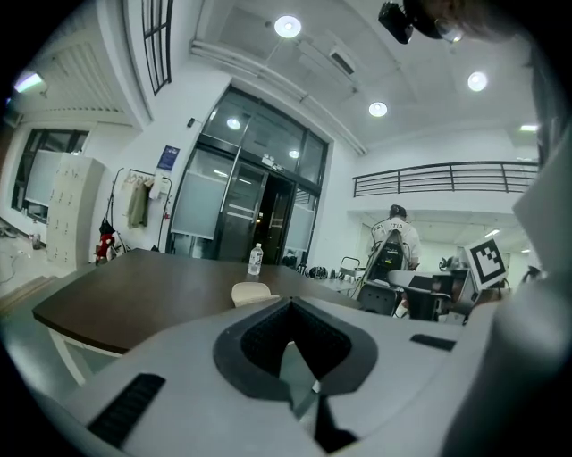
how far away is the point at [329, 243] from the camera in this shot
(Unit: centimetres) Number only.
390.3
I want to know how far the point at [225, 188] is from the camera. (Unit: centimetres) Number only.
264.2
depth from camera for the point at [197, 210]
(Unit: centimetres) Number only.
244.4
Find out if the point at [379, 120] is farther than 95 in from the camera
Yes
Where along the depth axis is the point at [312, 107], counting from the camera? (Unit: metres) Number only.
3.079
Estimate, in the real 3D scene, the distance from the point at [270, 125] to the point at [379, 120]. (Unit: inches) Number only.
132.0
